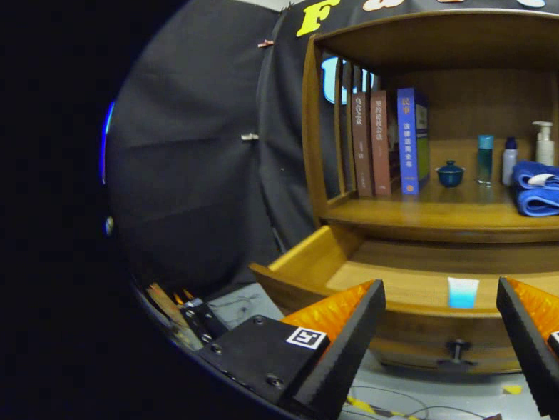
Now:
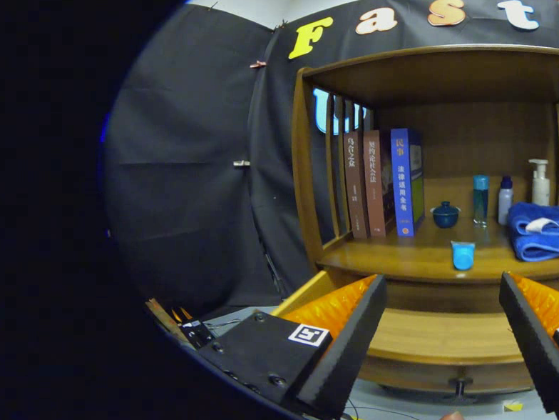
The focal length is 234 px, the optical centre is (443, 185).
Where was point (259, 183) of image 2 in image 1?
[267, 155]
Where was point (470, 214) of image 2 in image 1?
[474, 175]
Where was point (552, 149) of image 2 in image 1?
[557, 115]
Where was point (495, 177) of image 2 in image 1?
[499, 139]
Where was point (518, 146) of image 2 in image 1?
[522, 111]
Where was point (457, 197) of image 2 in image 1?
[462, 158]
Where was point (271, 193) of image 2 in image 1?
[279, 164]
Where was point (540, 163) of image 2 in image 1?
[544, 125]
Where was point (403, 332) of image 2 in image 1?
[403, 291]
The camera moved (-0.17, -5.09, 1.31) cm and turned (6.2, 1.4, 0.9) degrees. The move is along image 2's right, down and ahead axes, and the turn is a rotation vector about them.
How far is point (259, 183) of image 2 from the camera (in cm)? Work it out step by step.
Match in image 1: (267, 155)
Lens distortion: too large to triangulate
Depth by eye ≈ 103.7 cm
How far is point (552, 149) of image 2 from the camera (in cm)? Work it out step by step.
Match in image 1: (557, 115)
Lens distortion: too large to triangulate
Depth by eye ≈ 60.6 cm
